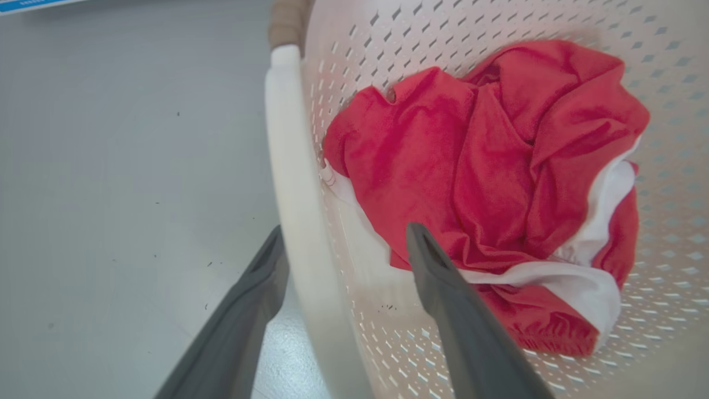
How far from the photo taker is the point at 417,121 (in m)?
0.214

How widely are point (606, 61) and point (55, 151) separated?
404mm

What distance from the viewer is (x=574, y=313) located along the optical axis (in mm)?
144

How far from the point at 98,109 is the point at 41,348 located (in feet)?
0.607

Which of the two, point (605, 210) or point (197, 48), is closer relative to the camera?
point (605, 210)

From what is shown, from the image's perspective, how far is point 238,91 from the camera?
9.21 inches

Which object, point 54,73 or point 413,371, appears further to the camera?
point 54,73

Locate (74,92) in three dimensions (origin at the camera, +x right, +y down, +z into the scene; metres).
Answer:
(-0.218, -0.083, 0.213)

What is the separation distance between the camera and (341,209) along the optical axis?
214mm

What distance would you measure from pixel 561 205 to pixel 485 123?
7.5 cm

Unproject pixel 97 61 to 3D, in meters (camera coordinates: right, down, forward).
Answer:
(-0.204, -0.110, 0.218)

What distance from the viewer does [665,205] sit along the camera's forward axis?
0.213 meters

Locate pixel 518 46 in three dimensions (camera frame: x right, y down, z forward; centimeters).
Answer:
(12.0, -11.3, 20.8)

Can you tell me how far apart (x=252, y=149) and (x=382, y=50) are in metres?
0.124

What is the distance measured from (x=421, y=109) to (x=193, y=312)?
232mm

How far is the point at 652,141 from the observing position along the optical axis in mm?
217

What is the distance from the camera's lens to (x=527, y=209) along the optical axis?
0.189 m

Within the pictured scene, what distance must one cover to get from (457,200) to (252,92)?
7.24 inches

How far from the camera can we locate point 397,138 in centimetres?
21.4

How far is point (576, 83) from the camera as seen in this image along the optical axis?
190 millimetres

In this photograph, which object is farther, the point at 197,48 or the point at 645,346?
the point at 197,48
